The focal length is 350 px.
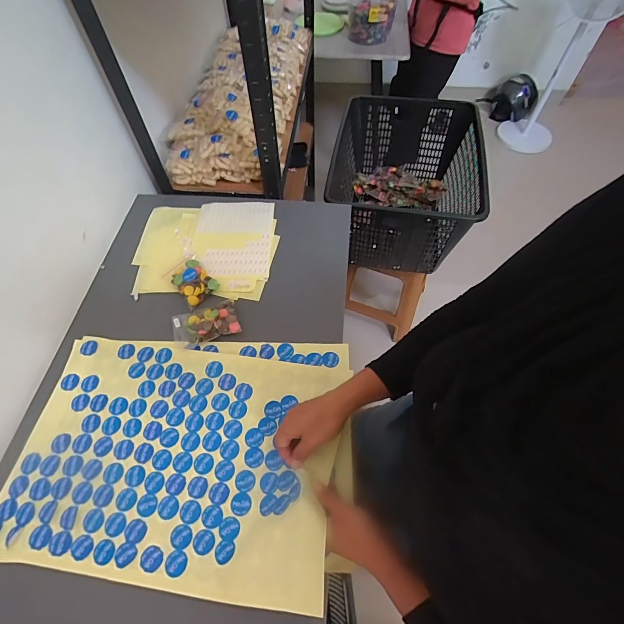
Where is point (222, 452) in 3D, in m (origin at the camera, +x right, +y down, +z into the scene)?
(-0.130, 0.204, 0.514)

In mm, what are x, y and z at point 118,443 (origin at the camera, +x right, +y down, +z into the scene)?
(-285, 194, 522)

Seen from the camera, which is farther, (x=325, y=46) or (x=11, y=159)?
(x=325, y=46)

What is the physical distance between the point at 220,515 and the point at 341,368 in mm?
269

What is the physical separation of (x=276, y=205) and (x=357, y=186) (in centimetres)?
56.6

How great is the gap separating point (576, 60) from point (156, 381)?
260.1 centimetres

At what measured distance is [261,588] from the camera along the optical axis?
15.94 inches

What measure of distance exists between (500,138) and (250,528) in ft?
7.862

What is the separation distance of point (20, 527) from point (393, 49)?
1.608m

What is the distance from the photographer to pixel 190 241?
707 mm

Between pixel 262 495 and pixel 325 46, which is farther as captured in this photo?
pixel 325 46

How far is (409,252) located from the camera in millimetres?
1018

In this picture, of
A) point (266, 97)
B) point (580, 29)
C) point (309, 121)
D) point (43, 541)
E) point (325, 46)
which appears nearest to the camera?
point (43, 541)

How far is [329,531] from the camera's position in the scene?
420 mm

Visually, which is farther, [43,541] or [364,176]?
[364,176]

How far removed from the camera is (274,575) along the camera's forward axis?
410 millimetres

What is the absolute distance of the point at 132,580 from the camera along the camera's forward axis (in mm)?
440

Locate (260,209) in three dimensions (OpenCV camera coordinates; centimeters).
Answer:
(-11.0, -21.9, 75.4)

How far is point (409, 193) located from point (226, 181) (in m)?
0.653

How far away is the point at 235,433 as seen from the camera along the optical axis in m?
0.527

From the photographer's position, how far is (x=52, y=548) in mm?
460

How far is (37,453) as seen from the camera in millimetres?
518

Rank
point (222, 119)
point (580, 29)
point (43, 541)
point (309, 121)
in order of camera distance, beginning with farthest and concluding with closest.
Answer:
point (580, 29), point (309, 121), point (222, 119), point (43, 541)
